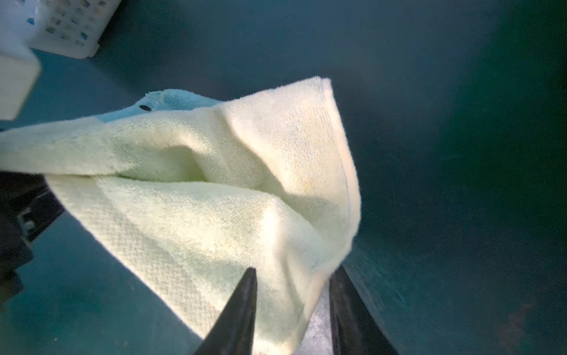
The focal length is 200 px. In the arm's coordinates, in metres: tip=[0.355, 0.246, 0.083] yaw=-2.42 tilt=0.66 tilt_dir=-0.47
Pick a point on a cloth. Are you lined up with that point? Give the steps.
Cloth: at (213, 190)
Spot straight below the gripper: (292, 264)
Gap right in the image ≈ -0.049 m
Gap up in the image ≈ 0.039 m
Image right, in the arm's axes = (cos(yaw), sin(yaw)) = (cos(-2.42), sin(-2.42)) = (-0.751, -0.661)
Image up, in the arm's axes = (-sin(yaw), cos(yaw)) = (0.661, -0.751)
Move = gap right · image right + gap up · image up = -0.049 · (-0.751, -0.661) + 0.039 · (0.661, -0.751) = (0.063, 0.003) m
New position = tip + move = (0.355, 0.246) + (0.063, 0.003) = (0.418, 0.249) m
Length of the move = √(0.063² + 0.003²) = 0.063 m
Lined up (within 0.02 m)? 0.063 ≥ 0.02, so no
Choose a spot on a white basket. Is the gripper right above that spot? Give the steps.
White basket: at (69, 22)
Spot straight below the gripper: (292, 264)
Gap right in the image ≈ -0.248 m
Gap up in the image ≈ 0.210 m
Image right, in the arm's axes = (cos(yaw), sin(yaw)) = (cos(-2.42), sin(-2.42)) = (-0.751, -0.661)
Image up, in the arm's axes = (-sin(yaw), cos(yaw)) = (0.661, -0.751)
Move = gap right · image right + gap up · image up = -0.248 · (-0.751, -0.661) + 0.210 · (0.661, -0.751) = (0.325, 0.006) m
New position = tip + move = (0.355, 0.246) + (0.325, 0.006) = (0.680, 0.252) m
Length of the move = √(0.325² + 0.006²) = 0.325 m
Lined up (within 0.02 m)? 0.325 ≥ 0.02, so no
